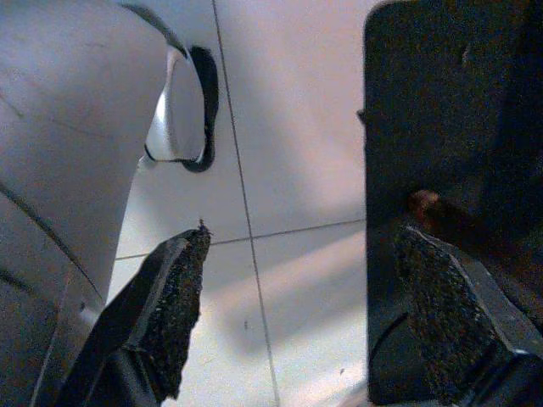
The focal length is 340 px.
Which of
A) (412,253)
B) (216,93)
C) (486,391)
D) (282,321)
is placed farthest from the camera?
(282,321)

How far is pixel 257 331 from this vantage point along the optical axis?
2.534 ft

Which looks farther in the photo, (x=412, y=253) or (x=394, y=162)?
(x=394, y=162)

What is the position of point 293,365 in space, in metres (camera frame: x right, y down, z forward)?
(0.052, 0.386, 0.800)

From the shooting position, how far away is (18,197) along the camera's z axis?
0.082 m

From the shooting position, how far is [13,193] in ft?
0.267

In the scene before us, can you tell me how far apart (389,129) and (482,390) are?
0.594 meters

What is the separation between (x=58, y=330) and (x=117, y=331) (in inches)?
1.00

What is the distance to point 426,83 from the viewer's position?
0.589 m

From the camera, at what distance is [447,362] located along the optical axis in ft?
0.264

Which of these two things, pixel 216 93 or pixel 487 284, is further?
pixel 216 93

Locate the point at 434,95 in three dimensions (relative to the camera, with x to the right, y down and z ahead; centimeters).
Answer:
(28.4, -18.2, 59.7)

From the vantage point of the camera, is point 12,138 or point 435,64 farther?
point 435,64

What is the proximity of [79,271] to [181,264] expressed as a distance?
3.2 centimetres

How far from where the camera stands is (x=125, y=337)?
0.065 m

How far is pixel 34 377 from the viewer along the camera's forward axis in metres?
0.074

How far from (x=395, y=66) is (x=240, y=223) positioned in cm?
39.0

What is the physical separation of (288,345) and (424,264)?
0.758 meters

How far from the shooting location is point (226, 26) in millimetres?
532

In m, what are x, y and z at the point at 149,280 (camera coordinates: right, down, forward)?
(-0.028, 0.018, 0.078)

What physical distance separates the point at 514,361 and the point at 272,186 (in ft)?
1.913

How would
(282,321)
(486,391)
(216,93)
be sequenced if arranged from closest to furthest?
(486,391)
(216,93)
(282,321)

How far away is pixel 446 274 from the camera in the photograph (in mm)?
84
